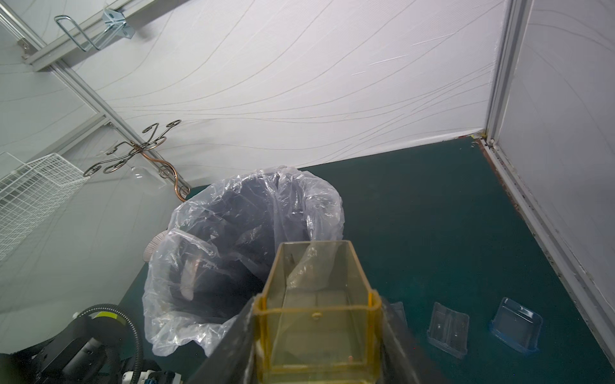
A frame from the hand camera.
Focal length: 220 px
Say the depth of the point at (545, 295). 14.5 in
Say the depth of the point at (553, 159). 17.4 in
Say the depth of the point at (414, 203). 22.5 in
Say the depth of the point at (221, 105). 26.4 in
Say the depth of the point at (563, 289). 14.5 in
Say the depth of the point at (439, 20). 18.7 in
